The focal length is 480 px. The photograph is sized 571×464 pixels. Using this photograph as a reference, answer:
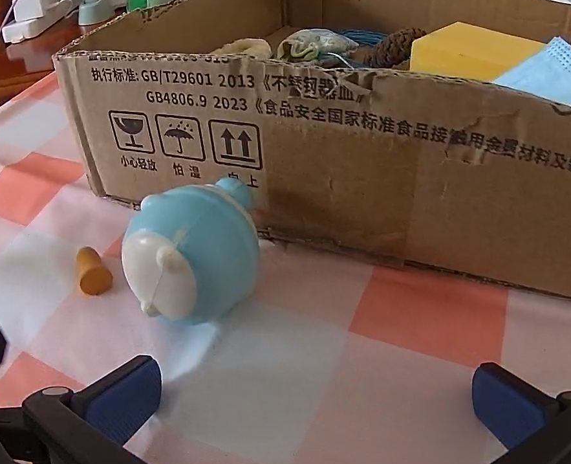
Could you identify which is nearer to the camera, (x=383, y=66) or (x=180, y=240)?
(x=180, y=240)

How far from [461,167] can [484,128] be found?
0.052ft

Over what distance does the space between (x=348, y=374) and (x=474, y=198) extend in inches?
2.77

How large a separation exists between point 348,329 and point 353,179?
0.169 ft

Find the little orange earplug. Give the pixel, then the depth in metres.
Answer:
(94, 273), 0.176 metres

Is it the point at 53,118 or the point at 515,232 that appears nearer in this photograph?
the point at 515,232

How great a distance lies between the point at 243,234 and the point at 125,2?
0.72 meters

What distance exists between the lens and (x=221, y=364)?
153mm

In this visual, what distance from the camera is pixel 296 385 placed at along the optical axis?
0.481 feet

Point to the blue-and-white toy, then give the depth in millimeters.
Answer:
(189, 255), 143 millimeters

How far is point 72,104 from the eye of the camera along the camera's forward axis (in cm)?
18.7

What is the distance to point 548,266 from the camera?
0.15 meters

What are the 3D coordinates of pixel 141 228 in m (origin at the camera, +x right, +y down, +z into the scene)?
(-0.044, -0.001, 0.144)

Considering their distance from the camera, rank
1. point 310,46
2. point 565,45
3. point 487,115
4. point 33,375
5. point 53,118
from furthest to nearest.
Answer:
1. point 53,118
2. point 310,46
3. point 565,45
4. point 33,375
5. point 487,115

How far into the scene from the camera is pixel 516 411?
0.353 feet

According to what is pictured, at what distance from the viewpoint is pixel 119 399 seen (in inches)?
4.62

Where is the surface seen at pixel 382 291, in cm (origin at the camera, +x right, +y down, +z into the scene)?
(3.6, 2.2, 17.5)

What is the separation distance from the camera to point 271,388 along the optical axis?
146 millimetres

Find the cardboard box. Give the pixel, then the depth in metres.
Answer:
(464, 198), 0.151 metres

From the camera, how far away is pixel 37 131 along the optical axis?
0.28 meters
